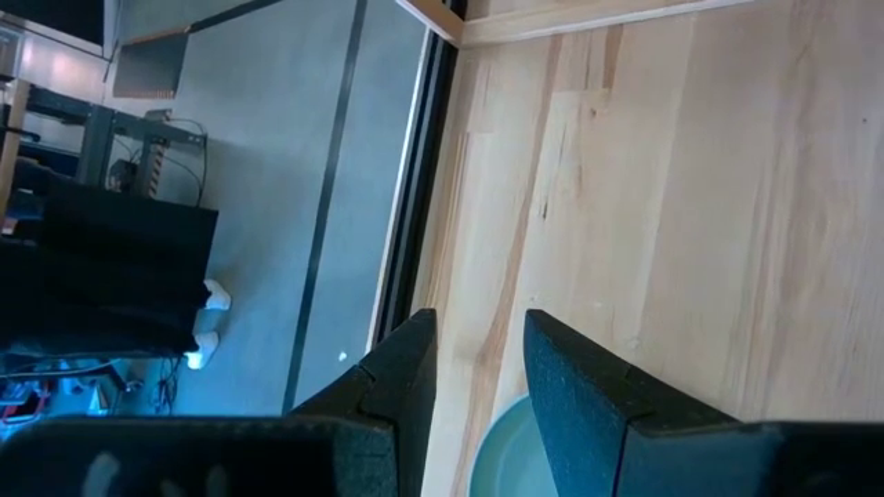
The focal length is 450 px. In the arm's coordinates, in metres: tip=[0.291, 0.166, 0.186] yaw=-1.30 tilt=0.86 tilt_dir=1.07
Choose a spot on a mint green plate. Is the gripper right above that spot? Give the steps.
Mint green plate: at (500, 449)
Spot straight below the gripper: (681, 337)
Gap right in the image ≈ -0.119 m
Gap up in the image ≈ -0.075 m
Image right, in the arm's axes = (cos(yaw), sin(yaw)) = (cos(-1.30), sin(-1.30)) = (0.267, -0.964)
Image up, in the arm's axes = (-sin(yaw), cos(yaw)) = (0.964, 0.267)
Move = gap right × image right + gap up × image up = -0.119 × (0.267, -0.964) + (-0.075) × (0.964, 0.267) = (-0.104, 0.095) m
New position = tip + move = (0.291, 0.166) + (-0.104, 0.095) = (0.187, 0.261) m
Distance to move = √((-0.104)² + 0.095²) = 0.141 m
Lined up (within 0.02 m)? 0.141 ≥ 0.02, so no
